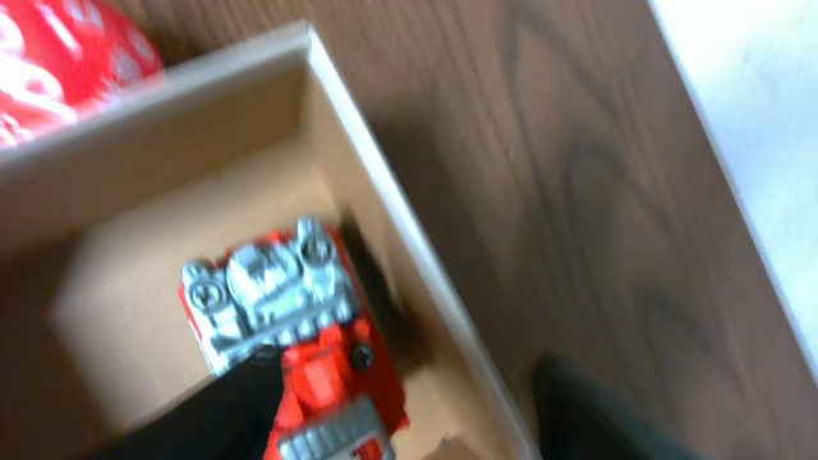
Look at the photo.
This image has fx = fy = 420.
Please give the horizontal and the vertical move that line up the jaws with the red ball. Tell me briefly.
Move 10.6 cm left and 6.8 cm up.
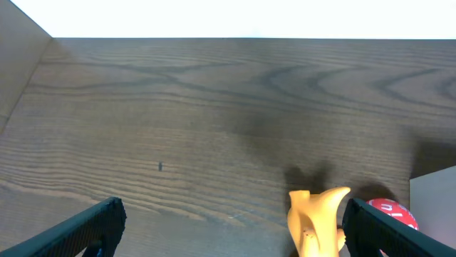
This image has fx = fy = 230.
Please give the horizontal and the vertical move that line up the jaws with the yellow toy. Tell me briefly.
Move 10.0 cm right and 15.2 cm down.
